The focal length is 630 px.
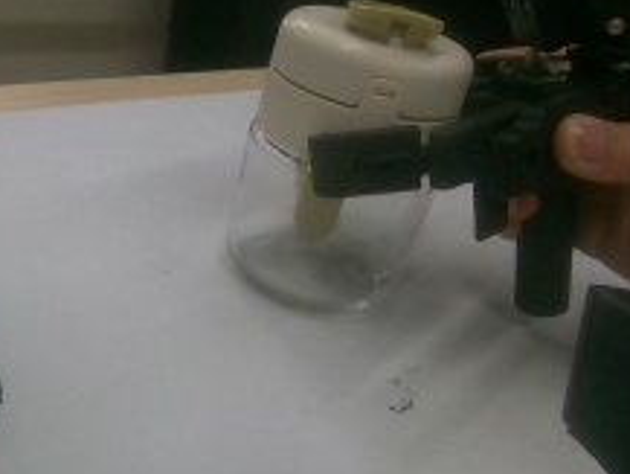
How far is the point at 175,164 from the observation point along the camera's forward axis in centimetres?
38.0

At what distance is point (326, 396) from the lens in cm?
23.8

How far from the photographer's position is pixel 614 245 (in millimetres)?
289

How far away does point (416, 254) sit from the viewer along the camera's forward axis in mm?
358

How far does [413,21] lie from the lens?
23.3 cm

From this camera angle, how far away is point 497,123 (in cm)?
23.1

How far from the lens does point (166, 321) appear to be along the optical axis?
0.249 metres

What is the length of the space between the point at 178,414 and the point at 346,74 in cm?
13.3

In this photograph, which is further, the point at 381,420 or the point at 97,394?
the point at 381,420

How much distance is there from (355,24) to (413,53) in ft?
0.076

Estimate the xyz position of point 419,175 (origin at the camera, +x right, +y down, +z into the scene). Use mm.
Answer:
(35, -21, 232)

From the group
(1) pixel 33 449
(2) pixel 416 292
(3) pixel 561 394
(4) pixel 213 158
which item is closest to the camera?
(1) pixel 33 449

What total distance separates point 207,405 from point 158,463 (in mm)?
32

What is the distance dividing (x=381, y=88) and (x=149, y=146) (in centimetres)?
20.6

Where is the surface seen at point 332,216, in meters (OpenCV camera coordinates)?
(0.006, -0.008, 0.258)

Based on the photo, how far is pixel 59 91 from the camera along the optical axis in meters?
0.496

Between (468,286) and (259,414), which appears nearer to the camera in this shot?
(259,414)

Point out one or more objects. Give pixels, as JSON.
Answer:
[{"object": "glass jar", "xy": [332, 234]}]
